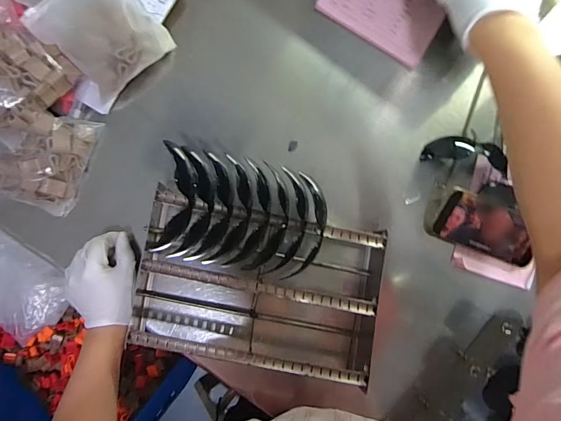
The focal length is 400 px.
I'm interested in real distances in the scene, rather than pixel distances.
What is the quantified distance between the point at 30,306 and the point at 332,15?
2.219 feet

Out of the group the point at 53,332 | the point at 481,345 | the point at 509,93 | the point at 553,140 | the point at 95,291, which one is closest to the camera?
the point at 553,140

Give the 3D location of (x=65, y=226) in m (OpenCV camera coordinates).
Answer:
(-0.295, 0.022, 0.543)

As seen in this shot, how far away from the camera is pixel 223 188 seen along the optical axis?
0.49 metres

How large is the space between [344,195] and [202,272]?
0.39 metres

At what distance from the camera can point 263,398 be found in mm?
596

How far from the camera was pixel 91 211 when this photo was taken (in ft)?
1.84

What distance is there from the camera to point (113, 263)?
0.51 m

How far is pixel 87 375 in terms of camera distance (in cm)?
47.5

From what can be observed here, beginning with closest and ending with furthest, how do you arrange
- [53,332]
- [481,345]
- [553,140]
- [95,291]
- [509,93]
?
[553,140] < [509,93] < [95,291] < [481,345] < [53,332]

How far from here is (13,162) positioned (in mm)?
508

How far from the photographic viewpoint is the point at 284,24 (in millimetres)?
610

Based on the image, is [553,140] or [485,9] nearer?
[553,140]

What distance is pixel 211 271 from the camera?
19.64 inches

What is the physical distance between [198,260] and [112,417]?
217 millimetres

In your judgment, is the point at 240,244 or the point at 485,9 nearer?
the point at 485,9

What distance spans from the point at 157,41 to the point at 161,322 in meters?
0.38

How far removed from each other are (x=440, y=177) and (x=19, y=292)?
0.72 metres

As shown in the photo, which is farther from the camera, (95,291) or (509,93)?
(95,291)

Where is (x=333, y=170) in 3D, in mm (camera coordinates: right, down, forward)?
(103, -78, 775)

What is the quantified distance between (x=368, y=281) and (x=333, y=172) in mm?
276

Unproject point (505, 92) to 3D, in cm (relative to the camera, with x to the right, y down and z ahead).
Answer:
(20.4, -10.7, 35.9)

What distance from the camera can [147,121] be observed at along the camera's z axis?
1.884ft
